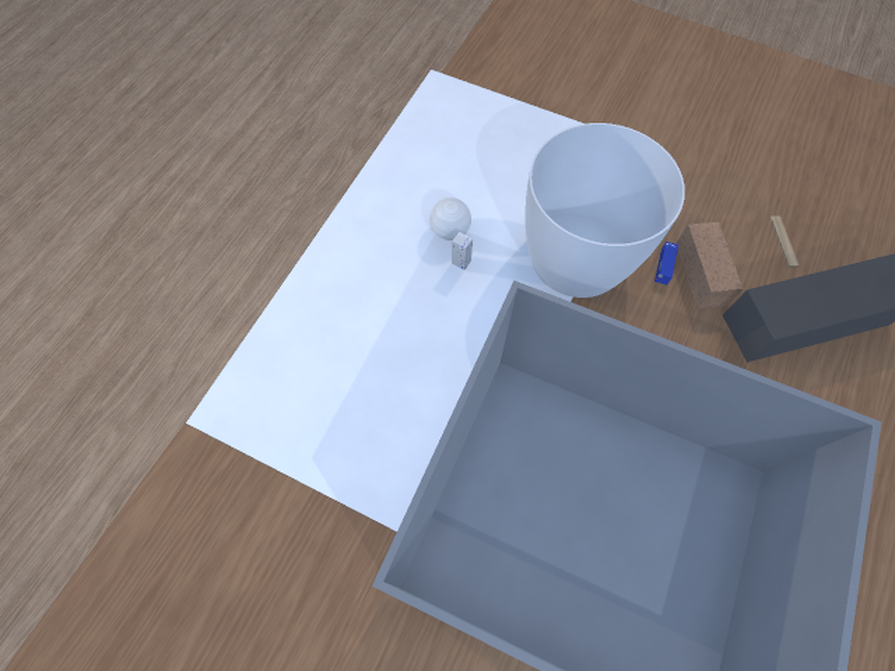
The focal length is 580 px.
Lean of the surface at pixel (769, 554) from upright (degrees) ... 0°
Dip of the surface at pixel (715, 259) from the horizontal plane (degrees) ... 0°
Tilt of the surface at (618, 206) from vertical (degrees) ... 12°
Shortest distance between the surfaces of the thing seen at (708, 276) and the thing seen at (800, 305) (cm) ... 1.1 centimetres
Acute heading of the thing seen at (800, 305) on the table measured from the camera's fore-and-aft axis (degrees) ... 74°
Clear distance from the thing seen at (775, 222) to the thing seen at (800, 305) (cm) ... 4.2 centimetres
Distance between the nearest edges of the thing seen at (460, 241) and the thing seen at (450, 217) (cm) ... 1.1 centimetres
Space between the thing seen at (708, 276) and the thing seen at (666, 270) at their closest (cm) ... 0.7 centimetres
